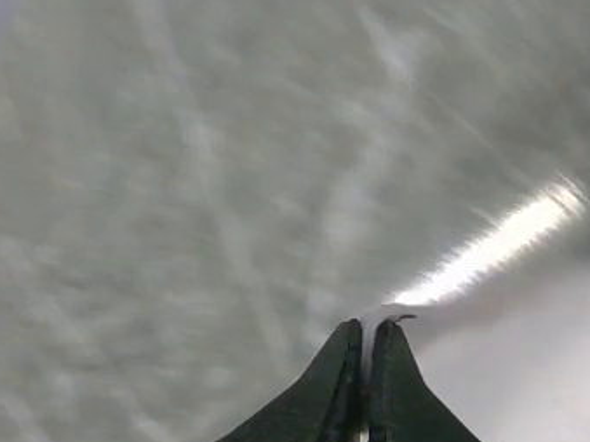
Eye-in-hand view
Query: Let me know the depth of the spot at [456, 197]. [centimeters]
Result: Maybe 27.3 cm.
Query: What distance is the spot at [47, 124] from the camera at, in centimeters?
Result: About 42.4 cm from the camera.
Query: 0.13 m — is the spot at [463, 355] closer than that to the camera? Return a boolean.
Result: False
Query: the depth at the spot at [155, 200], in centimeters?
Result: Close to 38.0 cm.
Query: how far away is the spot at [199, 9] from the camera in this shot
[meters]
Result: Approximately 0.339 m.
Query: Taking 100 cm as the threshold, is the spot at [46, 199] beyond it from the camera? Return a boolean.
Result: False
